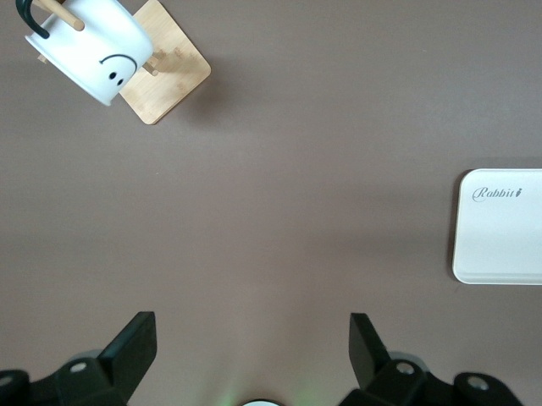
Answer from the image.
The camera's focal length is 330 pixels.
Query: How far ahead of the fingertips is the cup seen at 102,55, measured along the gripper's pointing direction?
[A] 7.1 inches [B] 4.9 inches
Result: [A] 7.1 inches
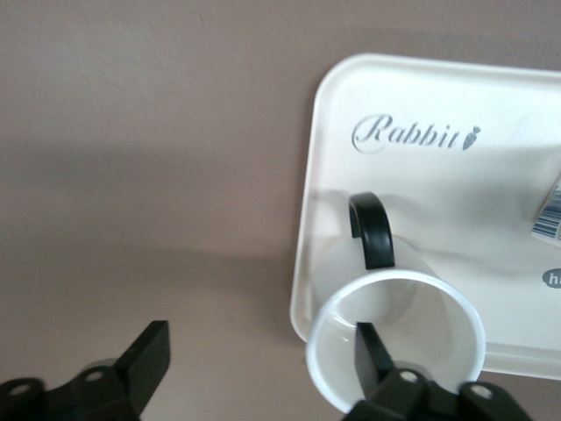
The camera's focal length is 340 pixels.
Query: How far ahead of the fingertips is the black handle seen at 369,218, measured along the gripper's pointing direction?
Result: 1.0 inches
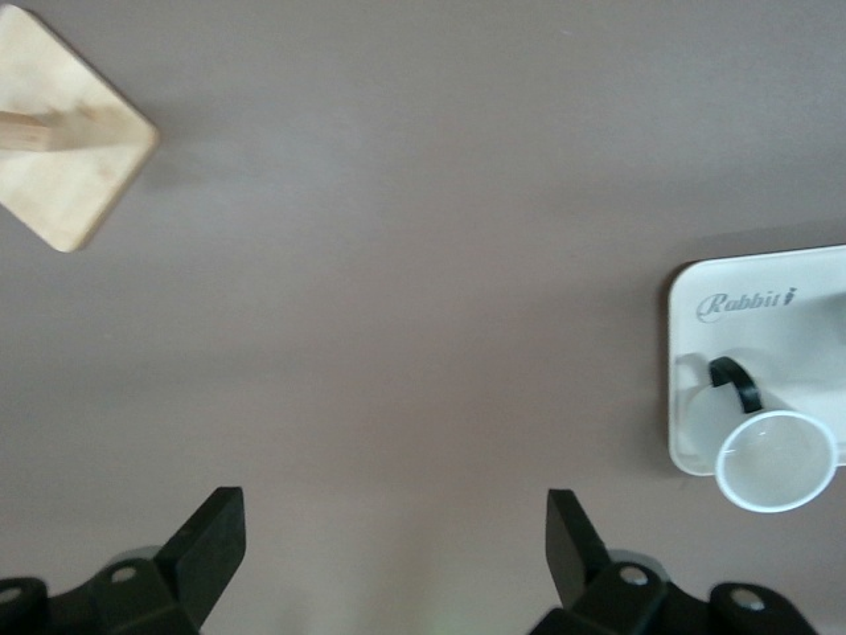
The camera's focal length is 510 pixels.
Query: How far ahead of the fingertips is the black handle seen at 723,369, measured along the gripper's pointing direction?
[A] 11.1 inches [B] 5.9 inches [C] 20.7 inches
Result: [A] 11.1 inches
